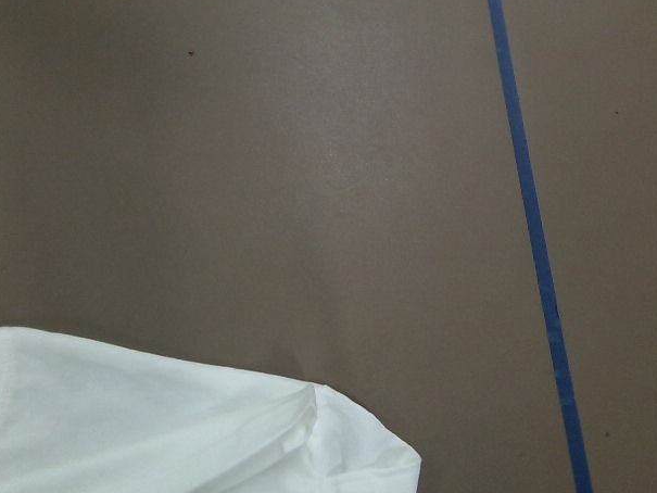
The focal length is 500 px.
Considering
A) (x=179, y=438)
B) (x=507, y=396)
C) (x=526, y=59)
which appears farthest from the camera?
(x=526, y=59)

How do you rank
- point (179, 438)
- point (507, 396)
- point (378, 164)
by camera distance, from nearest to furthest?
point (179, 438)
point (507, 396)
point (378, 164)

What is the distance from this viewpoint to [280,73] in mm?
335

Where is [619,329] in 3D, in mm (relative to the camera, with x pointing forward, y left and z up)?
(317, -183, -52)

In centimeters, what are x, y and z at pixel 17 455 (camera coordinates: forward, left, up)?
(26.5, 16.6, -11.2)

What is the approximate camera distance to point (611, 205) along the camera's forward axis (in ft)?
1.104

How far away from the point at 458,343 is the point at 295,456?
0.116 m

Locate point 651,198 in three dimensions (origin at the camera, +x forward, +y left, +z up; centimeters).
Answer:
(34.1, -21.8, 3.3)

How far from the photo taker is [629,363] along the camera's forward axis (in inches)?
12.31

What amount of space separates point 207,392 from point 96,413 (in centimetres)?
6.1

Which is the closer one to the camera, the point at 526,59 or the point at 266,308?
the point at 266,308

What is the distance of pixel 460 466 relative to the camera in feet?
0.947

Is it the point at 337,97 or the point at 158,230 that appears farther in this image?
the point at 337,97

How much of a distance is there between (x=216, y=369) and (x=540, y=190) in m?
0.236

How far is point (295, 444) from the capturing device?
0.922 feet

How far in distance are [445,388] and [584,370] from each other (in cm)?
8.9

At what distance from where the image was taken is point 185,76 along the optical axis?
1.073ft

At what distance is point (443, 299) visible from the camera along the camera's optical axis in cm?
31.1

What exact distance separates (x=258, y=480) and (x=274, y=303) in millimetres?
98

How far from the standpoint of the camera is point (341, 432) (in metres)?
0.285

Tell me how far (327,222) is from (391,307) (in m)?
0.066

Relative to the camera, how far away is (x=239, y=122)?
0.324 metres
